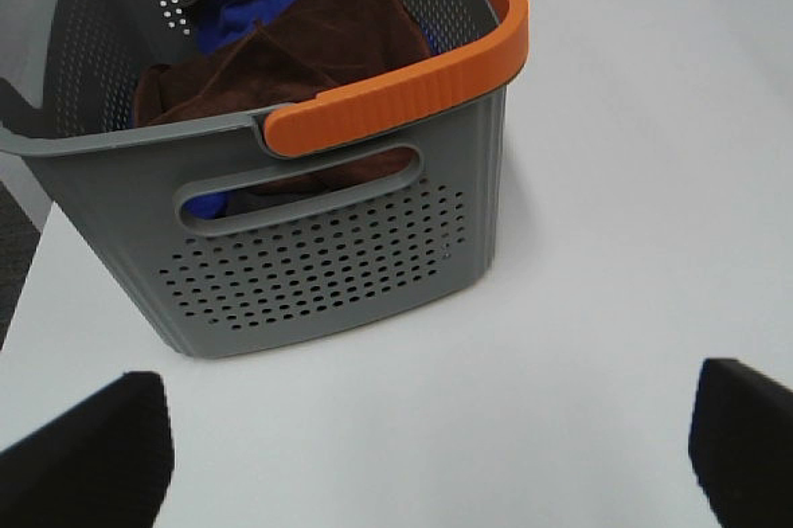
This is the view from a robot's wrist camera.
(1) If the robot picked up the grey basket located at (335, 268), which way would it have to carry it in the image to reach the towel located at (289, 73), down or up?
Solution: Up.
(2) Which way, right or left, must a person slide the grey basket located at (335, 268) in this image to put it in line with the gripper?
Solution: Right.
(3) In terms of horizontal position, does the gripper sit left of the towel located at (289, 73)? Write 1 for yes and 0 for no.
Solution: 0
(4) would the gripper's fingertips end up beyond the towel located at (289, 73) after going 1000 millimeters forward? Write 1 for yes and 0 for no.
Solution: 1
